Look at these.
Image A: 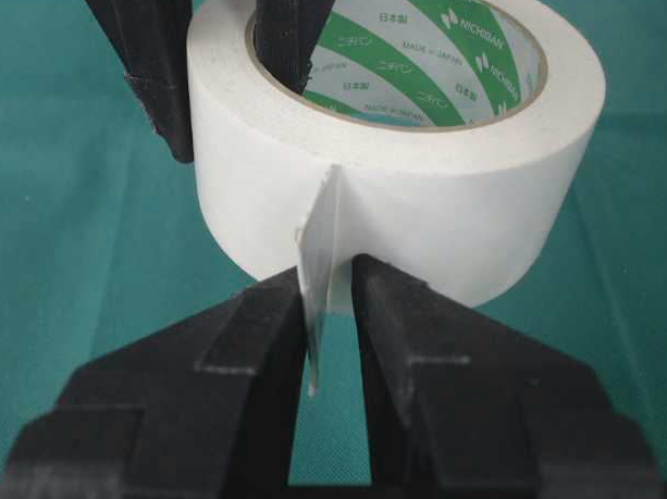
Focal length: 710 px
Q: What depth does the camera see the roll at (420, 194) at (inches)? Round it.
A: ~6 in
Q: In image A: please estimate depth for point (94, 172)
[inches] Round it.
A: ~16 in
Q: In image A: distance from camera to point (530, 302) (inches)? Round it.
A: ~14 in
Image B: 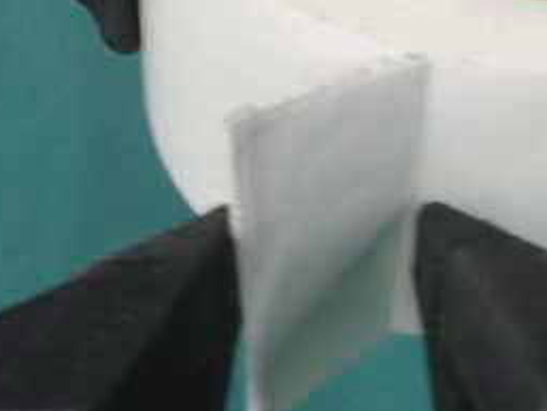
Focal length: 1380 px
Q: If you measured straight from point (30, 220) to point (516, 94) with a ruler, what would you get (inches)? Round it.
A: ~9 in
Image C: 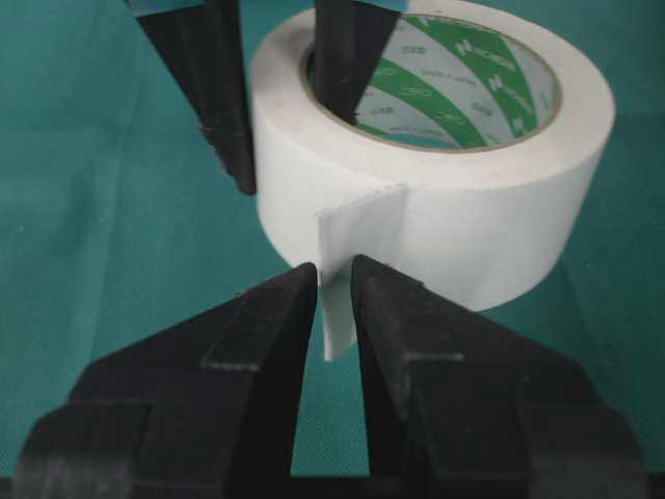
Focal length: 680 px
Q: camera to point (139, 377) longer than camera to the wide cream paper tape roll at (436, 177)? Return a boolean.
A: false
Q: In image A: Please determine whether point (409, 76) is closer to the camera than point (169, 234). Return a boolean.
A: true
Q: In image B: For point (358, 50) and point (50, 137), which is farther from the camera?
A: point (50, 137)
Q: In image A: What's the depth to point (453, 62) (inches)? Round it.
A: ~9 in
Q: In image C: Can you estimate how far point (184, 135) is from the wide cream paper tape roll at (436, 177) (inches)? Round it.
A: ~13 in
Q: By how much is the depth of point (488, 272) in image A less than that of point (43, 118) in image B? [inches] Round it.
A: 8 in
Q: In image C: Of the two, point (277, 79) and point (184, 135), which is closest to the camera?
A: point (277, 79)
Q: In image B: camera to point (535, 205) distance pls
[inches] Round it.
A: ~7 in
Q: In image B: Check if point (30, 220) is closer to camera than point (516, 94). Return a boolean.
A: false
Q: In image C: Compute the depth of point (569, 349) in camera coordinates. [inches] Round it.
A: ~13 in
